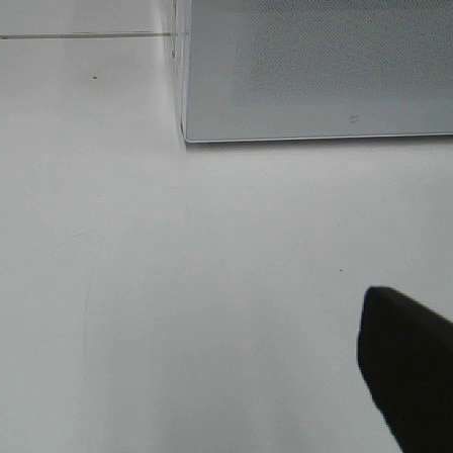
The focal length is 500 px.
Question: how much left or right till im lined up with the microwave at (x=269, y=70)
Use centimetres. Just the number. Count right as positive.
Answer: +10.3

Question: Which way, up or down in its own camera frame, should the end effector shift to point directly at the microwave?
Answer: up

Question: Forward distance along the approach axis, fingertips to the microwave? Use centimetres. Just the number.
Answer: 39.6

